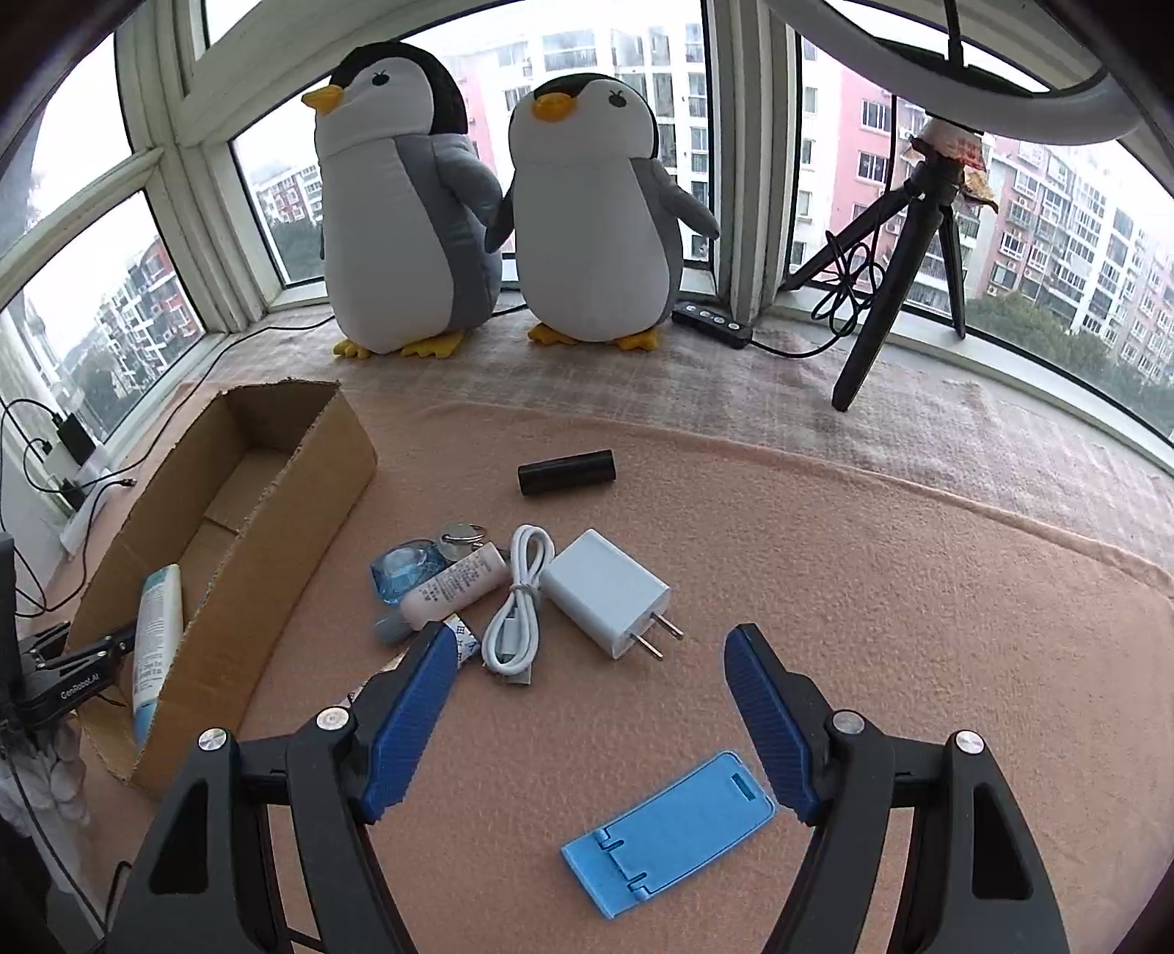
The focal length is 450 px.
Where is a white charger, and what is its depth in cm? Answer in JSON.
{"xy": [605, 590], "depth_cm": 18.4}
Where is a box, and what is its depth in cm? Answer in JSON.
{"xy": [293, 514], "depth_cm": 20.3}
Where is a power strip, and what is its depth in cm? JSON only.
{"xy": [712, 319], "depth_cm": 33.3}
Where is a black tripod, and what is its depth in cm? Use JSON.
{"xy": [903, 257], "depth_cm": 20.2}
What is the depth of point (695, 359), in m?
0.317
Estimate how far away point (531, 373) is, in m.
0.325
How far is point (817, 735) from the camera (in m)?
0.068
